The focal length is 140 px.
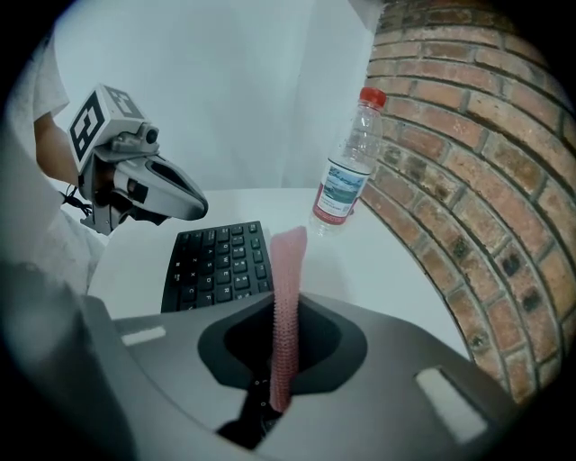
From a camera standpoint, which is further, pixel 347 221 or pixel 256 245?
pixel 347 221

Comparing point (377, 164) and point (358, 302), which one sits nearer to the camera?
point (358, 302)

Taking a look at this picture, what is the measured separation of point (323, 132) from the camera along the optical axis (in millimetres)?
378

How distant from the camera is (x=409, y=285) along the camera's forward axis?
0.182 metres

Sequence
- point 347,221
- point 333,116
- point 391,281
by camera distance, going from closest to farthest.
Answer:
point 391,281, point 347,221, point 333,116

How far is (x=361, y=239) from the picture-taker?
0.252 m

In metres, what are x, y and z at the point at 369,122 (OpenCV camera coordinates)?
(0.094, -0.121, 0.122)

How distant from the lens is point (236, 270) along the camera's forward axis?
5.54 inches

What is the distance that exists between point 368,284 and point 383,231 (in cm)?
16.2

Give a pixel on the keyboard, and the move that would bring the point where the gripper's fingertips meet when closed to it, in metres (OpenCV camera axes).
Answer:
[220,266], offset (-0.072, -0.006, 0.035)

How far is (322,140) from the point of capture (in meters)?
0.395

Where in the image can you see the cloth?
[288,288]

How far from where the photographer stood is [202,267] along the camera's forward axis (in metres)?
0.137

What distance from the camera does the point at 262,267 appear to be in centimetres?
14.8

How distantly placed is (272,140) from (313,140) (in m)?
0.132

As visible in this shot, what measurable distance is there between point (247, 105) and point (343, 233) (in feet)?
1.376

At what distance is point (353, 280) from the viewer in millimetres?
184

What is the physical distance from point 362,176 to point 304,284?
0.162 metres

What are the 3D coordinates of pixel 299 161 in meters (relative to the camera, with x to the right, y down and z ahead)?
(0.035, -0.216, 0.435)
